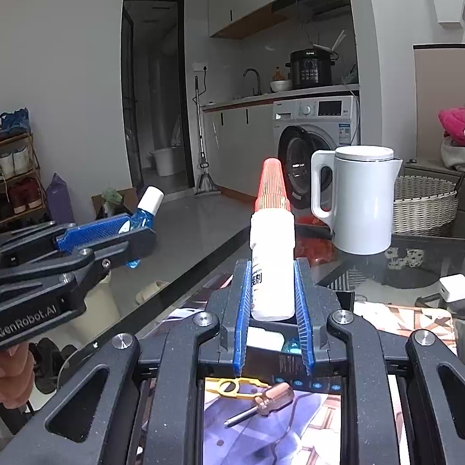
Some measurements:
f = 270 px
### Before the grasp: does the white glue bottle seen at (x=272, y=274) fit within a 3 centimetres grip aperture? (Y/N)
Y.

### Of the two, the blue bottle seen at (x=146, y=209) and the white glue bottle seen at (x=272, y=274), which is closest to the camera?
white glue bottle

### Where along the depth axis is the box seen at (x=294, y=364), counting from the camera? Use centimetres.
24.0

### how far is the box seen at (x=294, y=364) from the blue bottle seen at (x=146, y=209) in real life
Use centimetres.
20.7

